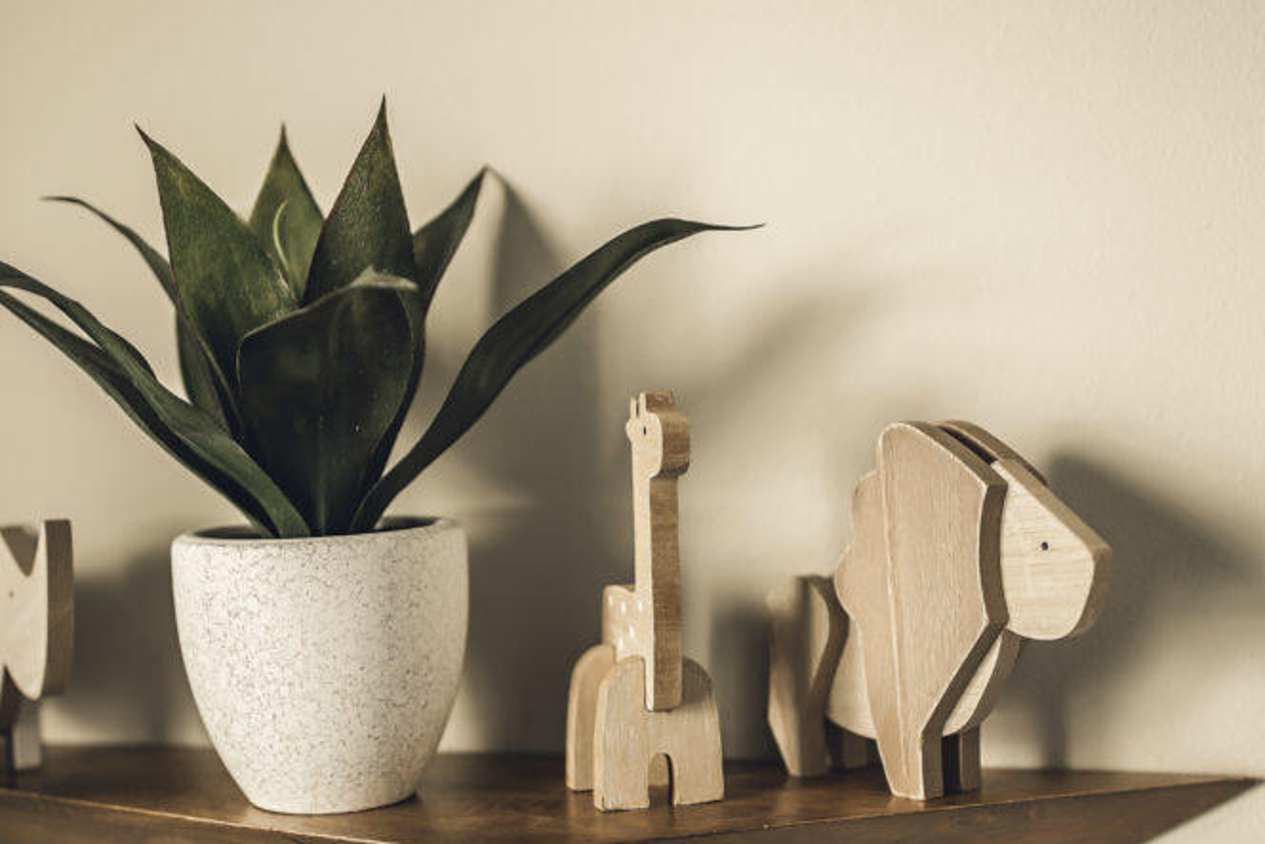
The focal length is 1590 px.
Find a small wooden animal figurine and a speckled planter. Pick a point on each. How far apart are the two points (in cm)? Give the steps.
Small wooden animal figurine: pixel (646, 648), depth ≈ 56.7 cm
Speckled planter: pixel (326, 656), depth ≈ 58.2 cm
Gap in the image plane ≈ 11.8 cm
Depth gap = 58.2 - 56.7 = 1.5 cm
Total distance = sqrt(gap in the image plane^2 + depth gap^2) = sqrt(11.8^2 + 1.5^2) = 11.9 cm
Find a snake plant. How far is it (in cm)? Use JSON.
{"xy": [298, 336], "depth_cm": 55.7}
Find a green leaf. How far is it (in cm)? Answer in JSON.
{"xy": [124, 389], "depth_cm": 60.5}
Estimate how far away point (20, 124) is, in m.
0.786
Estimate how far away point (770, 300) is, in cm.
63.8
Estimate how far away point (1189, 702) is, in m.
0.591
